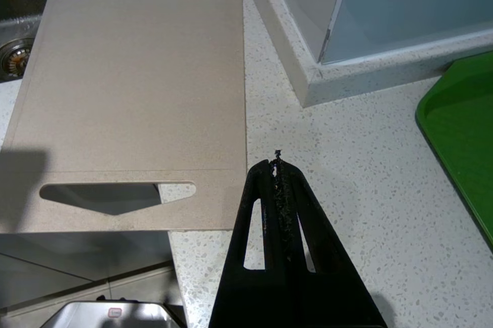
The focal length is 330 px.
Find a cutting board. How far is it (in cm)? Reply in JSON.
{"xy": [130, 101], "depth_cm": 35.9}
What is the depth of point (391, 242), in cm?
30.3
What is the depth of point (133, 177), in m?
0.324
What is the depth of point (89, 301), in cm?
88.4
